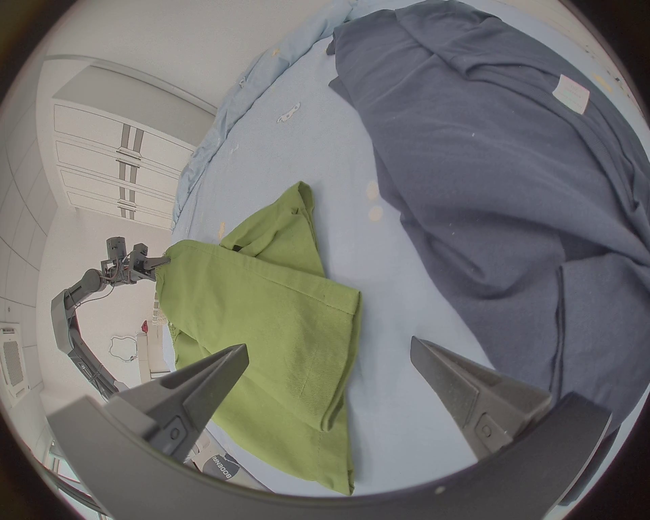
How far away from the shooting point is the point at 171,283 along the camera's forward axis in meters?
0.28

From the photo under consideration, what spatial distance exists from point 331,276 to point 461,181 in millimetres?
99

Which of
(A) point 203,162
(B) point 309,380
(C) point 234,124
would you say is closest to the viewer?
(B) point 309,380

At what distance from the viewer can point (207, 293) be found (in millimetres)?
215

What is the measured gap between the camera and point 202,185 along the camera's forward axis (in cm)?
54.6

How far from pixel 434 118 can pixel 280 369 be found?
202mm

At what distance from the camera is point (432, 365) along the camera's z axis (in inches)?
2.49

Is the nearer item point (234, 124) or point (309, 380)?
point (309, 380)

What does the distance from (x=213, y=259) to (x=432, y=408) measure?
0.28 meters

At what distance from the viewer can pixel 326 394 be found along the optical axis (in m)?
0.09

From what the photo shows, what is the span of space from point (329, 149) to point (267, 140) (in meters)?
0.17

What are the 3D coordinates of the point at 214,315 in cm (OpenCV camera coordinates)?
(-14.4, 7.2, 20.3)

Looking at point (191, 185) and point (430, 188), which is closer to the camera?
point (430, 188)

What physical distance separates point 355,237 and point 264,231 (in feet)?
0.31

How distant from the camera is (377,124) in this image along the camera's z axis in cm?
11.0

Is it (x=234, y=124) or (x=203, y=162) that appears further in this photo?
(x=203, y=162)

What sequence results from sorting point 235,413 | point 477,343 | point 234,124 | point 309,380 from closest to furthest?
point 477,343 < point 309,380 < point 235,413 < point 234,124

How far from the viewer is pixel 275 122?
25.7 centimetres

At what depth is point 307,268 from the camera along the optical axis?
132 millimetres

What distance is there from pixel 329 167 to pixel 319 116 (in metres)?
0.10

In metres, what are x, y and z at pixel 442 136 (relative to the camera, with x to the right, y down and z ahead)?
(0.069, -0.072, 0.077)

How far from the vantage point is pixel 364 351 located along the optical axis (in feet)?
0.33

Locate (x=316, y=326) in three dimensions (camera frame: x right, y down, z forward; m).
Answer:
(-0.005, 0.041, 0.106)
